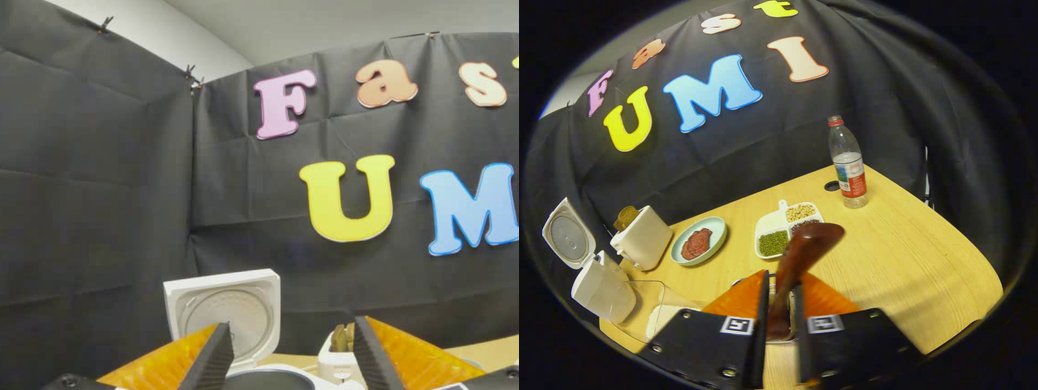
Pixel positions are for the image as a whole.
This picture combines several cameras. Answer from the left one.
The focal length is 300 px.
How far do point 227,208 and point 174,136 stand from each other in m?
0.501

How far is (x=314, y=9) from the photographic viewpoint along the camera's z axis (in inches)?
88.76

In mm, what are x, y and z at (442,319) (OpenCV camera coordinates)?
(629, 497, 775)

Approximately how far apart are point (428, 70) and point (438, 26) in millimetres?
1943

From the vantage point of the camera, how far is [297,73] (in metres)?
1.273

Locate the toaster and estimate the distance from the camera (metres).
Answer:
(339,356), 0.574 metres

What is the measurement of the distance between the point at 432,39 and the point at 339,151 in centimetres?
78.7

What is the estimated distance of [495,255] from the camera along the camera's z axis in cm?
73.6

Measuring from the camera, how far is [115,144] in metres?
1.037

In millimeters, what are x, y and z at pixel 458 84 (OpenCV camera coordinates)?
(797, -519, 894)

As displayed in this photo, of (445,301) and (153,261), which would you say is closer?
(445,301)

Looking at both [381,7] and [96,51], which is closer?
[96,51]

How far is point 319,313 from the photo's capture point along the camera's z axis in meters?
0.980

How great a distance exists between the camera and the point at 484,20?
5.296ft

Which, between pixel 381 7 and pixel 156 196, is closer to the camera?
pixel 156 196

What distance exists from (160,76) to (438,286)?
163.5 cm

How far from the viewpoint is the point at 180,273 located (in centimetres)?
119.4

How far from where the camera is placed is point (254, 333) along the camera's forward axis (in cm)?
60.7
